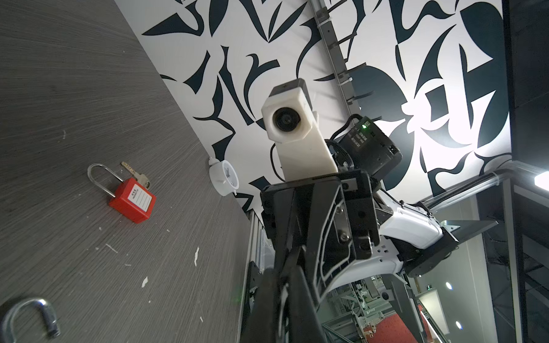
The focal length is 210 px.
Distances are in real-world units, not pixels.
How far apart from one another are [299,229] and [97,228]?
0.23 m

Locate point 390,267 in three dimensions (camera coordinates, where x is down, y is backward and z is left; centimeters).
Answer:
(18.2, -42.0, -23.8)

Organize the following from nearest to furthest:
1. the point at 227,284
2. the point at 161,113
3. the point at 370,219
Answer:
the point at 370,219
the point at 227,284
the point at 161,113

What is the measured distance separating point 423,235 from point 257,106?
1.653 ft

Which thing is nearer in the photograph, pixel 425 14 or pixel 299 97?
pixel 299 97

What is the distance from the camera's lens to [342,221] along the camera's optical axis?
0.540ft

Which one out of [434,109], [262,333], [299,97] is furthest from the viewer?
[434,109]

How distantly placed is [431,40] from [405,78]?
0.373 feet

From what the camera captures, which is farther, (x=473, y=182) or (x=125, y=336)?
(x=473, y=182)

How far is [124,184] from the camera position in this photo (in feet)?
0.91

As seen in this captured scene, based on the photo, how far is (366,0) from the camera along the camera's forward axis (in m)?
0.53

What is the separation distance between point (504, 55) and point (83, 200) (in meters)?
1.04

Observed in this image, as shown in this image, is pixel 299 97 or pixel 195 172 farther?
pixel 195 172

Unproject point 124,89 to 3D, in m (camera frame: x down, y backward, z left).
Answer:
(-0.140, -0.375, 0.272)

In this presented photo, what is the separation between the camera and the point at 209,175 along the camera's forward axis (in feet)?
1.82

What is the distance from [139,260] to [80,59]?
0.29 meters

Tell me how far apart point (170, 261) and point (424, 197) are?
835 mm

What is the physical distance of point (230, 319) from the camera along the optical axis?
394mm

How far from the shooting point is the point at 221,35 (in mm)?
554

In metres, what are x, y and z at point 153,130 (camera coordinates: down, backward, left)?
(-0.077, -0.408, 0.236)

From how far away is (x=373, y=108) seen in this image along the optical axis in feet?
2.08

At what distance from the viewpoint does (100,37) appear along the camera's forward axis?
37.0 centimetres

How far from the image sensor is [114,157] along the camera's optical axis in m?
0.30
